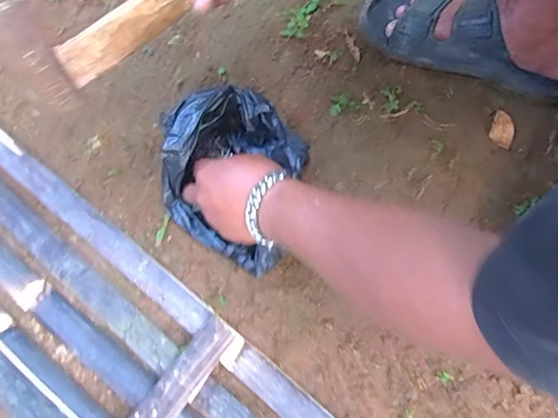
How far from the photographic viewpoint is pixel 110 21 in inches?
14.29

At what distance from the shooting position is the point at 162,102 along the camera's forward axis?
0.580 m

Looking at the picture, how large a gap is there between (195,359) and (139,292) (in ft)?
0.326

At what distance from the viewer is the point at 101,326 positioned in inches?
18.74

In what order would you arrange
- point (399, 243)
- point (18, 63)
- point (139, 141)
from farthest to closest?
point (139, 141)
point (18, 63)
point (399, 243)

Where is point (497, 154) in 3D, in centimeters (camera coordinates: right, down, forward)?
(27.0, -6.8, 54.8)

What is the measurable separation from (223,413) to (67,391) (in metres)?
0.163

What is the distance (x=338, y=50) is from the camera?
0.601 meters

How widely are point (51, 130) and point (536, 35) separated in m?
0.591

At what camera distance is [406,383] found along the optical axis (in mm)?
469

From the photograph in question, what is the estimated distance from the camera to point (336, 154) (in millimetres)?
548

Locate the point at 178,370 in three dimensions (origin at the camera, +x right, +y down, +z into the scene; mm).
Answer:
(-102, 165, 454)

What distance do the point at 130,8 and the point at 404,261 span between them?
29.8cm

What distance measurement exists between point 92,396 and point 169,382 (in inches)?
3.39

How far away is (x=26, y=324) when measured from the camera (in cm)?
48.5

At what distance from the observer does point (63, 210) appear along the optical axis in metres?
0.513

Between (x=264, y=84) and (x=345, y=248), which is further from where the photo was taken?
(x=264, y=84)

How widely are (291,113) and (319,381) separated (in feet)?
1.054

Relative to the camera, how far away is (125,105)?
0.576 metres

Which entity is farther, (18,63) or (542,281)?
(18,63)

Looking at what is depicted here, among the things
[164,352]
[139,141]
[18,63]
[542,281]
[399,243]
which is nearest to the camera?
[542,281]

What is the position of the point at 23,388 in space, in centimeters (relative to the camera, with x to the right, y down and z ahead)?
(-25.9, 18.2, 45.0)

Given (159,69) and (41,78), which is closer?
(41,78)
